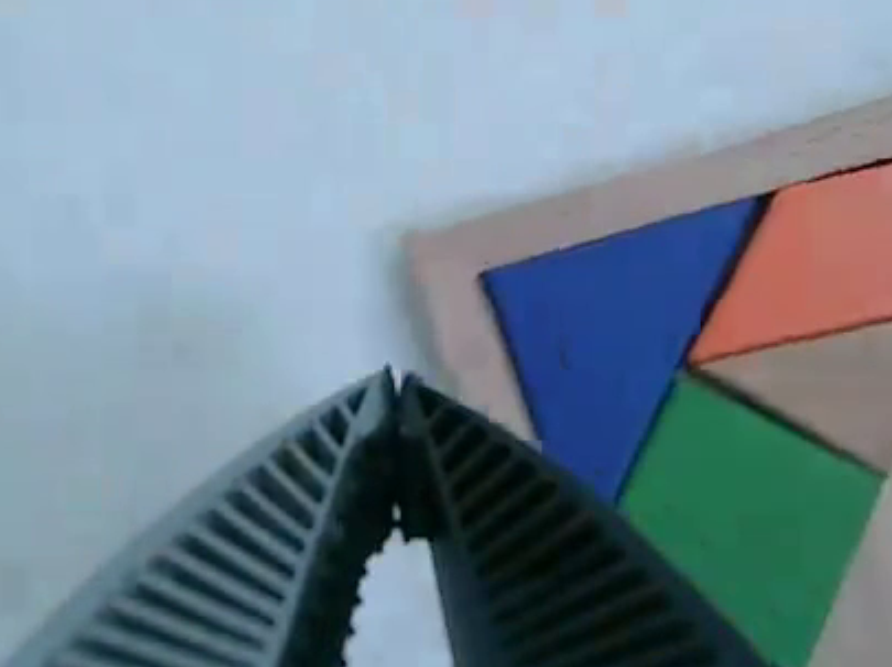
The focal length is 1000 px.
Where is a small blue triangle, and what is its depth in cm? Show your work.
Location: (602, 318)
Edges: (514, 264), (686, 352)
Size in pixels = √((686 - 514)² + (352 - 264)²) = 193 px
Physical size ≈ 3.0 cm
Depth = focal length × physical size / size in pixels = 1000 × 3.0 / 193 = 15.5 cm
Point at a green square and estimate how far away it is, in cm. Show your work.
Location: (749, 505)
Edges: (634, 466), (842, 578)
Size in pixels = √((842 - 634)² + (578 - 466)²) = 236 px
Physical size ≈ 3.4 cm
Depth = focal length × physical size / size in pixels = 1000 × 3.4 / 236 = 14.4 cm
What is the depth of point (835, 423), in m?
0.151
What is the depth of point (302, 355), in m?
0.160
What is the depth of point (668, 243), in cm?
15.7
